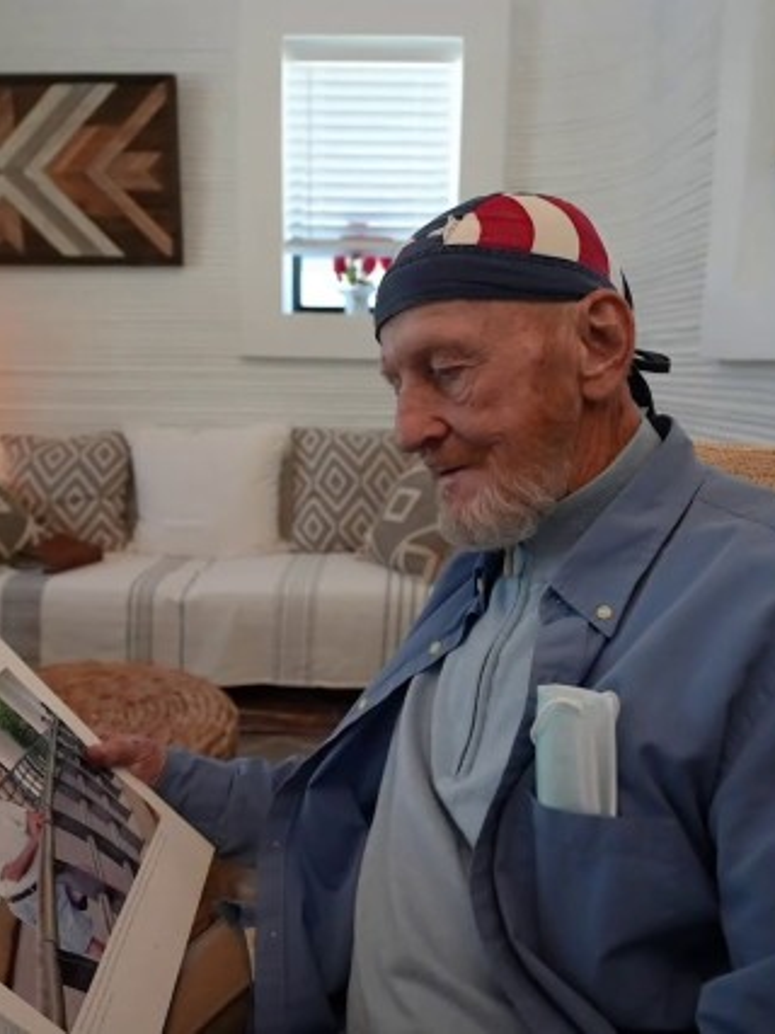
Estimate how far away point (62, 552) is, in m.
2.547
